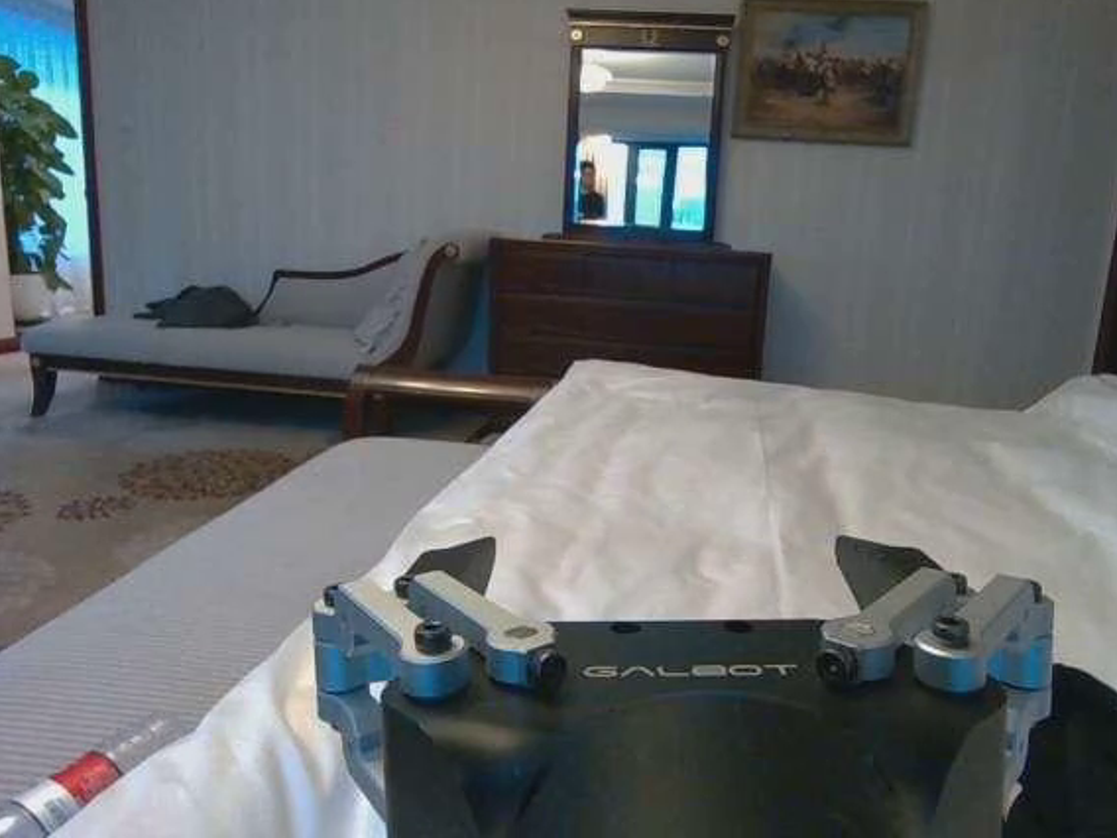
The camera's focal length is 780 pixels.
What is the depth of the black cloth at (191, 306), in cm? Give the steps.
Real span ≈ 45.2 cm
Opposite edges: (148, 306), (250, 306)
Span in pixels = 250 − 148 = 102 px
Distance = focal length × real span / span in pixels = 780 × 45.2 / 102 = 345.6 cm
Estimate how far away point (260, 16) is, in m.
3.52
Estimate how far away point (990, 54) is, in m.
3.29
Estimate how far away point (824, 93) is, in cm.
337.4
